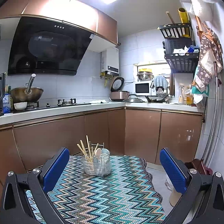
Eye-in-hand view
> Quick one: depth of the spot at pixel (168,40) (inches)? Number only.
36.5
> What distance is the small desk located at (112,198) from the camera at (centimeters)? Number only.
33.1
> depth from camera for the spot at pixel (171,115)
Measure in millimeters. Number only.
964
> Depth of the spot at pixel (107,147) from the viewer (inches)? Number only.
43.8
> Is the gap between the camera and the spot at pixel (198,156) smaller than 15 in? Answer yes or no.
No
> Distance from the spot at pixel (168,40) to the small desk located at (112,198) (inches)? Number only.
59.8
